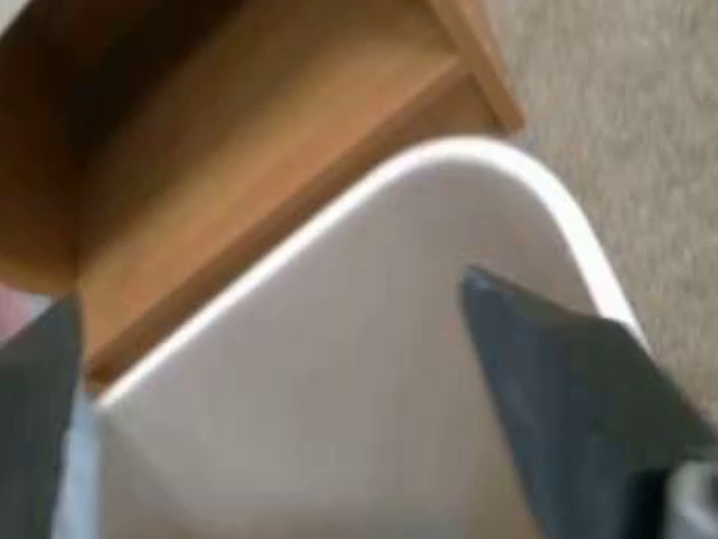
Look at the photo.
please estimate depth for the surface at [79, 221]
27.4 inches
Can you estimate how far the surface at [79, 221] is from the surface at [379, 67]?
12.8 inches
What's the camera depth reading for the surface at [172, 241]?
24.2 inches
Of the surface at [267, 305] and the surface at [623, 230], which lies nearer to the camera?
the surface at [267, 305]
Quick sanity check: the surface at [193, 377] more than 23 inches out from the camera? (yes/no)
no
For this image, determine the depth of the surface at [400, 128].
21.4 inches
